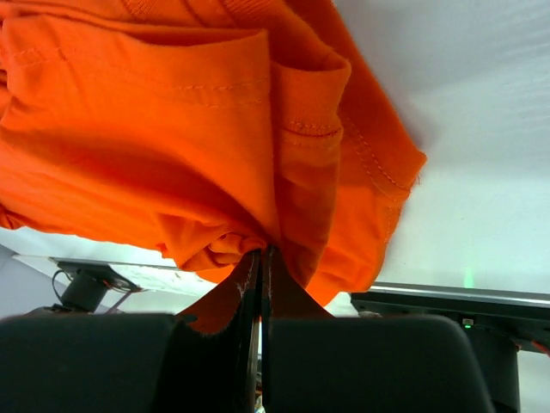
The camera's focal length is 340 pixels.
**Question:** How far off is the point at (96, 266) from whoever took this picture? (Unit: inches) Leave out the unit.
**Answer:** 22.3

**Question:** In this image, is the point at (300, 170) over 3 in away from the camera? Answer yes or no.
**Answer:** yes

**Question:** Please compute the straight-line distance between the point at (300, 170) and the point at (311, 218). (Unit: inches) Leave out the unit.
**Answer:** 0.9

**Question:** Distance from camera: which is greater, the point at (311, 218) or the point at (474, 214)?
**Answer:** point at (474, 214)

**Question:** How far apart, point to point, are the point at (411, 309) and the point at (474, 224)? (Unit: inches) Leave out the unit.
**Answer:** 5.7

